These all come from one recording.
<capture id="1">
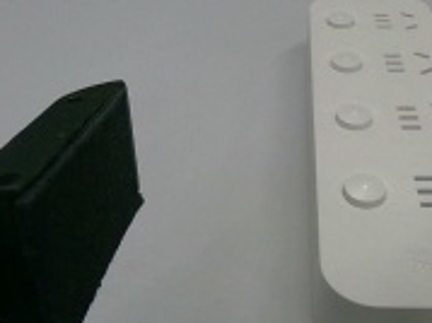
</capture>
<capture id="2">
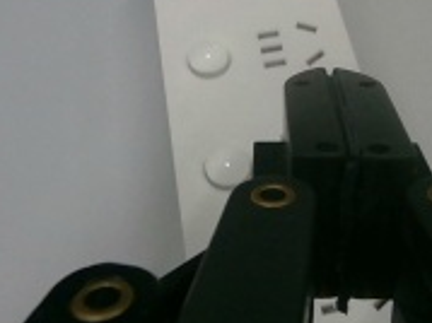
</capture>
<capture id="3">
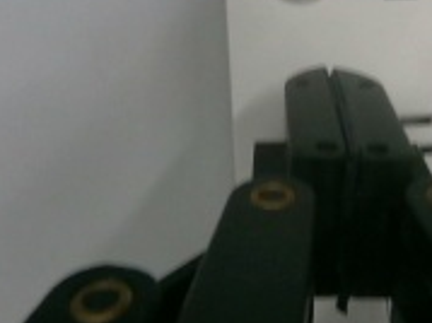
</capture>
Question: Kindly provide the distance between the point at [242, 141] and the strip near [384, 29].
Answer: 4.0 cm.

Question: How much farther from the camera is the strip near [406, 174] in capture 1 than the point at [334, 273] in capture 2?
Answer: 9.5 cm.

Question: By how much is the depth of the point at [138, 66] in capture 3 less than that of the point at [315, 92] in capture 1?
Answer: 7.9 cm.

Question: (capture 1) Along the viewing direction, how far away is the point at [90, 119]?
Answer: 9.4 cm.

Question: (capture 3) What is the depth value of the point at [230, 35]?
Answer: 11.3 cm.

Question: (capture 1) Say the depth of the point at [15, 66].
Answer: 33.5 cm.

